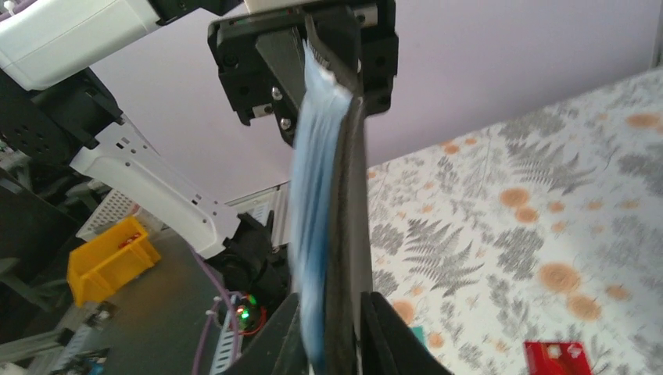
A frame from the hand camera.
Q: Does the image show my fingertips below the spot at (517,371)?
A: no
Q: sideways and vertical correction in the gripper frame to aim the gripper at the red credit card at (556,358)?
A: right by 220 mm, then down by 227 mm
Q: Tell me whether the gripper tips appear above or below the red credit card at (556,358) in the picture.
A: above
